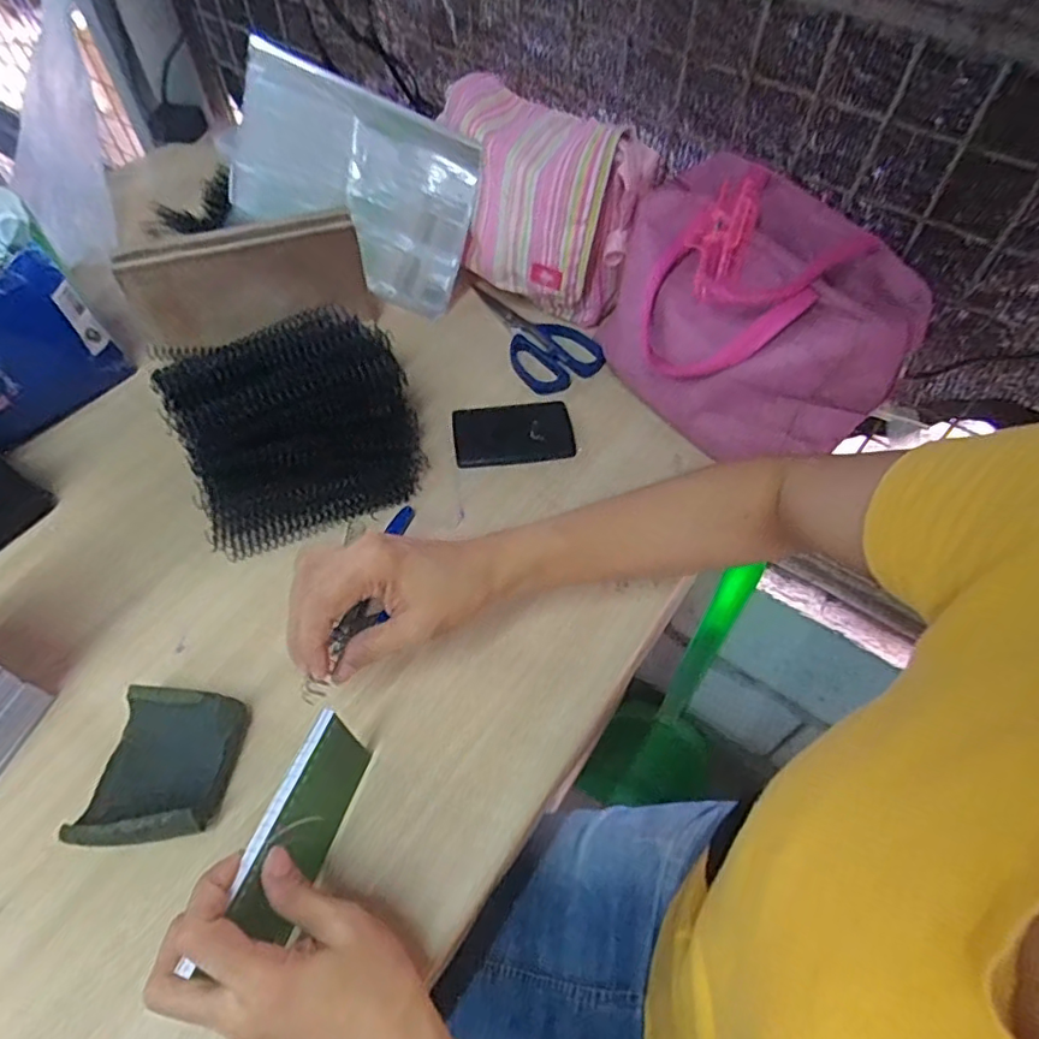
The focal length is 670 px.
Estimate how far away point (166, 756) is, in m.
0.39
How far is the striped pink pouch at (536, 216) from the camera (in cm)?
61.6
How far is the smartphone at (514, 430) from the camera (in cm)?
57.9
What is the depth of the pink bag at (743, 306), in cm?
54.1
